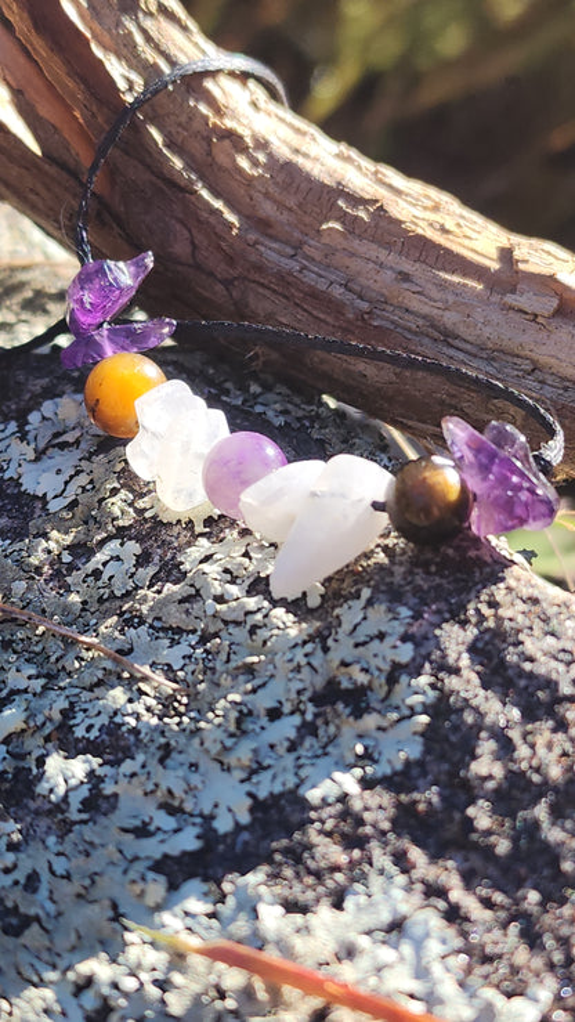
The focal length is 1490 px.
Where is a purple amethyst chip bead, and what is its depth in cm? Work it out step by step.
Location: (501, 477)
Endpoints: (455, 415), (536, 528)
Size in pixels = sqrt((536 - 455)**2 + (528 - 415)**2) = 139 px
True size ~ 1.2 cm
Distance from the camera = focal length * true size / size in pixels = 1490 * 1.2 / 139 = 12.9 cm
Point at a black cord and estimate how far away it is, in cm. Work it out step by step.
Location: (295, 336)
Endpoints: (116, 121), (548, 473)
Size in pixels = sqrt((548 - 116)**2 + (473 - 121)**2) = 557 px
True size ~ 5.8 cm
Distance from the camera = focal length * true size / size in pixels = 1490 * 5.8 / 557 = 15.5 cm
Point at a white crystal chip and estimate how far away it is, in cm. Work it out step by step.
Location: (321, 519)
Endpoints: (270, 577), (379, 465)
Size in pixels = sqrt((379 - 270)**2 + (577 - 465)**2) = 156 px
True size ~ 1.4 cm
Distance from the camera = focal length * true size / size in pixels = 1490 * 1.4 / 156 = 13.4 cm
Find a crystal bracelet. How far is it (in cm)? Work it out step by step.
Location: (256, 461)
Endpoints: (69, 295), (542, 527)
Size in pixels = sqrt((542 - 69)**2 + (527 - 295)**2) = 527 px
True size ~ 4.9 cm
Distance from the camera = focal length * true size / size in pixels = 1490 * 4.9 / 527 = 13.9 cm
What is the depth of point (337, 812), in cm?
12.6
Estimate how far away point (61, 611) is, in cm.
14.4
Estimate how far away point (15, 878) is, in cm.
12.7
